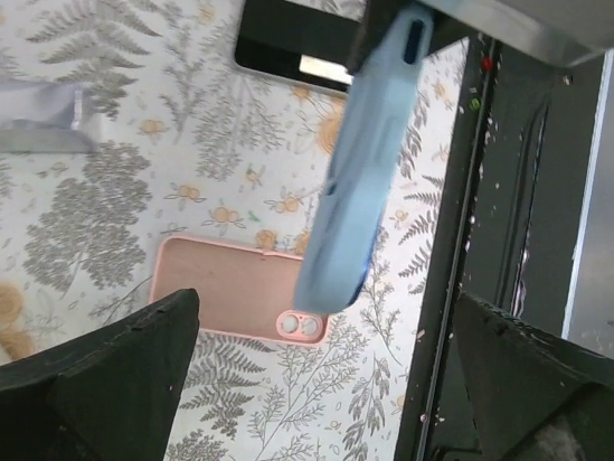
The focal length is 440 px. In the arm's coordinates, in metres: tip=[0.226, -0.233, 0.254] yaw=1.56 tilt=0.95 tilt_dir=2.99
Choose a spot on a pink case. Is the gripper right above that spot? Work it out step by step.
Pink case: pixel (244, 285)
Going straight down, the gripper lands at: (323, 302)
Offset right in the image ≈ -0.023 m
Offset up in the image ≈ 0.001 m
Image right, in the arm's axes = (cos(yaw), sin(yaw)) = (cos(1.56), sin(1.56)) = (0.011, 1.000)
Image up, in the arm's axes = (-sin(yaw), cos(yaw)) = (-1.000, 0.011)
Move = offset right × image right + offset up × image up = -0.023 × (0.011, 1.000) + 0.001 × (-1.000, 0.011) = (-0.001, -0.023) m
Target = tip + move = (0.226, -0.233) + (-0.001, -0.023) = (0.225, -0.256) m
Length of the move = √((-0.001)² + (-0.023)²) = 0.023 m
Lined up (within 0.02 m)? 0.023 ≥ 0.02, so no
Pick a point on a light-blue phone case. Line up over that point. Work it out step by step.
Light-blue phone case: pixel (384, 91)
Going straight down, the gripper lands at: (323, 302)
Offset right in the image ≈ 0.017 m
Offset up in the image ≈ 0.070 m
Image right, in the arm's axes = (cos(yaw), sin(yaw)) = (cos(1.56), sin(1.56)) = (0.011, 1.000)
Image up, in the arm's axes = (-sin(yaw), cos(yaw)) = (-1.000, 0.011)
Move = offset right × image right + offset up × image up = 0.017 × (0.011, 1.000) + 0.070 × (-1.000, 0.011) = (-0.070, 0.018) m
Target = tip + move = (0.226, -0.233) + (-0.070, 0.018) = (0.156, -0.215) m
Length of the move = √((-0.070)² + 0.018²) = 0.072 m
Lined up to begin with (within 0.02 m)? 0.072 ≥ 0.02, so no
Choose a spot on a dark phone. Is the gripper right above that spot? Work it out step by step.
Dark phone: pixel (289, 40)
Going straight down, the gripper lands at: (323, 302)
Offset right in the image ≈ 0.009 m, after correcting for the viewing angle (in raw pixels, the point is left of the landing spot)
Offset up in the image ≈ 0.215 m
Image right, in the arm's axes = (cos(yaw), sin(yaw)) = (cos(1.56), sin(1.56)) = (0.011, 1.000)
Image up, in the arm's axes = (-sin(yaw), cos(yaw)) = (-1.000, 0.011)
Move = offset right × image right + offset up × image up = 0.009 × (0.011, 1.000) + 0.215 × (-1.000, 0.011) = (-0.215, 0.011) m
Target = tip + move = (0.226, -0.233) + (-0.215, 0.011) = (0.011, -0.222) m
Length of the move = √((-0.215)² + 0.011²) = 0.215 m
Lined up (within 0.02 m)? 0.215 ≥ 0.02, so no
